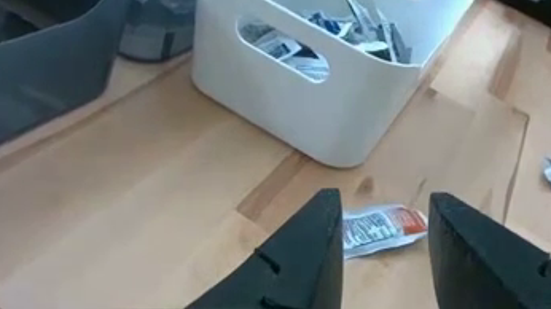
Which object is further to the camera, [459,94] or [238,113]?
[459,94]

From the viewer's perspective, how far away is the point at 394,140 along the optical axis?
1.153ft

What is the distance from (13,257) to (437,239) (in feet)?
0.62

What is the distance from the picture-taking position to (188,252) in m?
0.25

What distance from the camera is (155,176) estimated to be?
27.7 centimetres

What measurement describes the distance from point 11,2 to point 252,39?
16.0 cm

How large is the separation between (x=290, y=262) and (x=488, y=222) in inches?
1.43

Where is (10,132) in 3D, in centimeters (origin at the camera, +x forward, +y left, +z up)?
(26.8, 12.7, 1.1)

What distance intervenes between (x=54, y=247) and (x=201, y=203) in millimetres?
69

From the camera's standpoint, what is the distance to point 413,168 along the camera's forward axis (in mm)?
334

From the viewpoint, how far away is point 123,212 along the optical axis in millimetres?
255

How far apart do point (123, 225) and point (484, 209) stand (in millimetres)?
216

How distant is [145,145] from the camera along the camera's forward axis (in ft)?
0.96

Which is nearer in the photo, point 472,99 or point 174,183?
point 174,183

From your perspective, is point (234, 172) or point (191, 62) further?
point (191, 62)

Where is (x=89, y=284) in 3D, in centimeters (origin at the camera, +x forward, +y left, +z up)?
(22.3, 7.4, -5.2)

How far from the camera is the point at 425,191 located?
0.32 m

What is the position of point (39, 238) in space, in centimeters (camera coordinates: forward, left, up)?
(23.5, 9.9, -3.5)

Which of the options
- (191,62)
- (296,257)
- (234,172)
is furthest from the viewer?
(191,62)

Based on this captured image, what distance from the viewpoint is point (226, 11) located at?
0.29 metres

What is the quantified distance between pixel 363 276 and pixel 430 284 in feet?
0.12

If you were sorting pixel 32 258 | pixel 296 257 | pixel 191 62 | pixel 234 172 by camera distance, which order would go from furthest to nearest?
1. pixel 191 62
2. pixel 234 172
3. pixel 32 258
4. pixel 296 257

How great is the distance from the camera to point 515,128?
40.8cm
